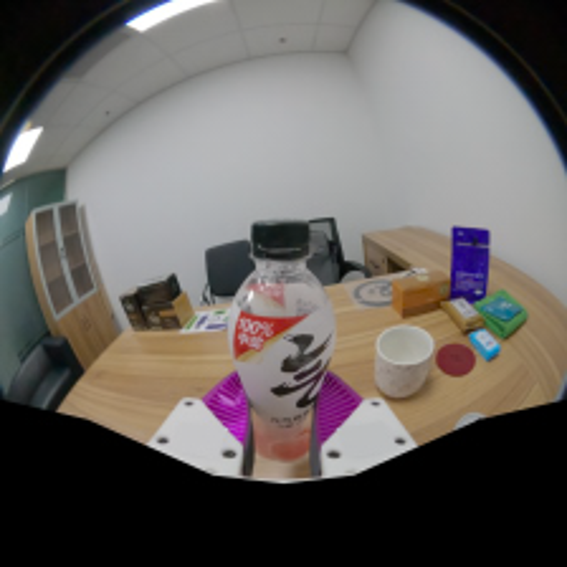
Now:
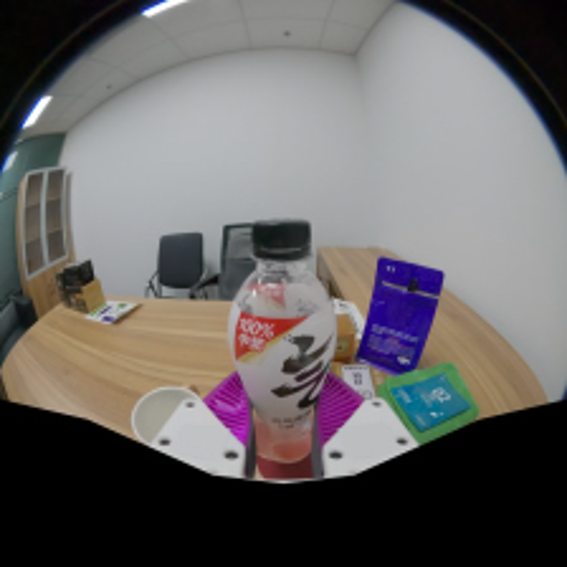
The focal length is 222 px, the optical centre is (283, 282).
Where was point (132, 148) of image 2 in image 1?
[150, 169]
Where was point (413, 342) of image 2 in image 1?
[482, 279]
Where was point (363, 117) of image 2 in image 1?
[369, 110]
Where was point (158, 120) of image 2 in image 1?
[172, 138]
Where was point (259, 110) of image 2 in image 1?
[275, 116]
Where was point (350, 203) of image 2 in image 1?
[376, 190]
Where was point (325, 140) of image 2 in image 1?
[342, 137]
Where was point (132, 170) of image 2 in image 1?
[156, 191]
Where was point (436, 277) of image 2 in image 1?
[485, 234]
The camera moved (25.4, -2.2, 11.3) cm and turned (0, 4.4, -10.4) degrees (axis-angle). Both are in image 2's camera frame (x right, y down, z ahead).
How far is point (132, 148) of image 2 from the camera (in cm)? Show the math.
Match in image 1: (150, 169)
Lens distortion: too large to triangulate
Depth ~ 135.2 cm
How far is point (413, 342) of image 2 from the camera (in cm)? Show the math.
Match in image 1: (482, 279)
Lens distortion: too large to triangulate
Depth ~ 31.7 cm
